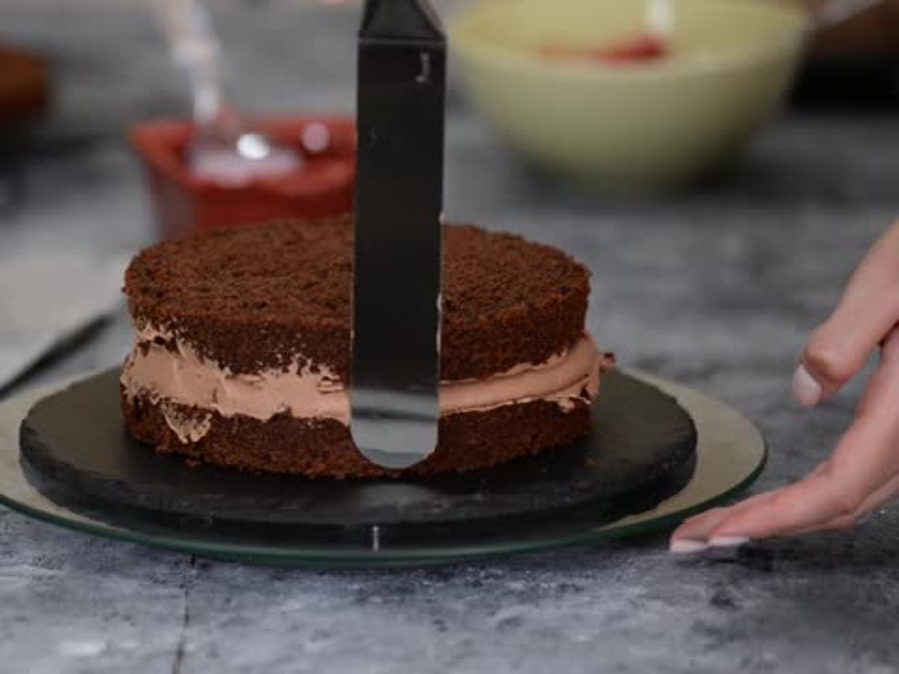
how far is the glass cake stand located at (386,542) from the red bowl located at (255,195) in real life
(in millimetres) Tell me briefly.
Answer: Somewhere around 507 millimeters.
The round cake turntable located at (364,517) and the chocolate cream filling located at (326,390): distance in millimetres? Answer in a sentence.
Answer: My estimate is 68 millimeters.
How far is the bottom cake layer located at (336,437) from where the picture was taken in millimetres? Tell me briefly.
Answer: Roughly 1148 millimeters from the viewpoint.
